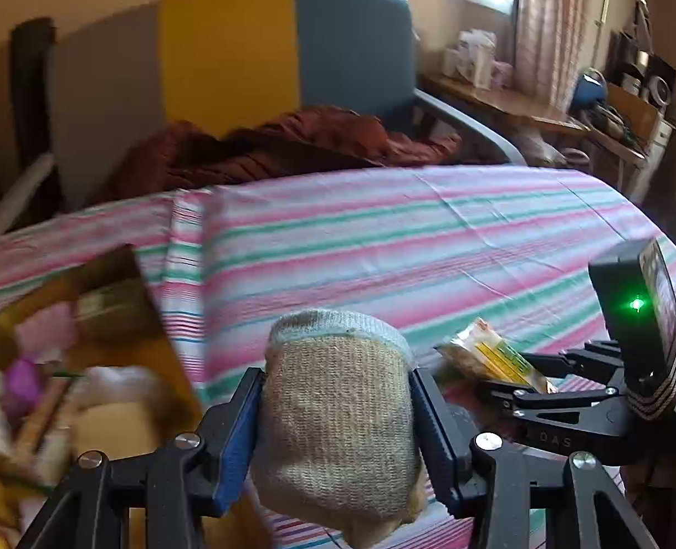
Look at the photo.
In the actual world, the spot at (339, 429) is how far from the spot at (435, 525)? Report lengths in centimetres.
Approximately 14.7 cm.
What is the depth value of the striped bed sheet at (400, 241)? Report lengths in centimetres. Don't guess: give "skip" if it isn't shown.
Approximately 37.4 cm.
Point to the dark red blanket. Don't guess: give "skip" if it isn't shown.
(289, 147)
How far off is the spot at (424, 532) from whoever took this picture? Report lengths in centimetres.
Approximately 15.9 cm.
Find the beige rolled sock. Give the pixel, then the depth in centimetres. Don't guess: give "skip" if it isn't shown.
(339, 419), 8.8 cm
